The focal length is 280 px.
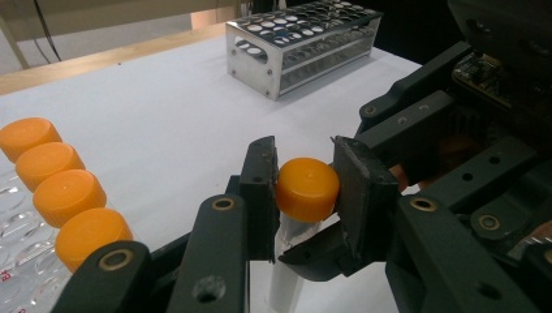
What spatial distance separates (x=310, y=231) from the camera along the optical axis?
0.341 ft

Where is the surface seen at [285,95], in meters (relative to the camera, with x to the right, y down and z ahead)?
(0.014, -0.083, 0.390)

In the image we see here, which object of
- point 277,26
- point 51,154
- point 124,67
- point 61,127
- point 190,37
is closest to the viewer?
point 51,154

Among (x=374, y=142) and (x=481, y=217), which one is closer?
(x=481, y=217)

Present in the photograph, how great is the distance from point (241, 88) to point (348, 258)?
32.1 centimetres

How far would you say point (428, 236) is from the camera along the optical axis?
0.060m

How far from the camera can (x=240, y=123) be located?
1.107 ft

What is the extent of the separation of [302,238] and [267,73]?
288mm

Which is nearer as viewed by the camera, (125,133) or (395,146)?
(395,146)

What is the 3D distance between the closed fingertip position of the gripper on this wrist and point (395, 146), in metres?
0.049

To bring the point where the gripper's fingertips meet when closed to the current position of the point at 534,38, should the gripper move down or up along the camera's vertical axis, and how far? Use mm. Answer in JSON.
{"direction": "up", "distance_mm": 40}

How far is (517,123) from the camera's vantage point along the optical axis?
9.8 centimetres

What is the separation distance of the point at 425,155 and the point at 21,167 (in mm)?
178

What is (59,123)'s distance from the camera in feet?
1.024

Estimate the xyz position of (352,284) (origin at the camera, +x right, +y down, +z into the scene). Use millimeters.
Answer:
(56, 94, 206)

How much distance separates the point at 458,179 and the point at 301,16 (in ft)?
1.256

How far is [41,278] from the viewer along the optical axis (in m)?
0.194

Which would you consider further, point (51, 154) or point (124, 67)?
point (124, 67)

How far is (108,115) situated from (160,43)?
25.7 centimetres

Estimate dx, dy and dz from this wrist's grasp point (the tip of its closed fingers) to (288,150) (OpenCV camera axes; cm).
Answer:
(0.4, -0.8, 19.7)

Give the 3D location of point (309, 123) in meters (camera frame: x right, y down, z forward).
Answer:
(0.041, -0.041, 0.348)

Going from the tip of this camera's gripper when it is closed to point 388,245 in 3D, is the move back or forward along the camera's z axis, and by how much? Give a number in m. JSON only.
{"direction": "back", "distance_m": 0.032}

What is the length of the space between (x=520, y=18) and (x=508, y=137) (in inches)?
1.53

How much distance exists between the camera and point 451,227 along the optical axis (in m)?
0.062

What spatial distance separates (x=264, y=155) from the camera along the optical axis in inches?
3.66

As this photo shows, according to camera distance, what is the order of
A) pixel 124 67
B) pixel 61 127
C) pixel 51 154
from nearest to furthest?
pixel 51 154, pixel 61 127, pixel 124 67

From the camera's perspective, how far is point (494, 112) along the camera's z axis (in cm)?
10.6
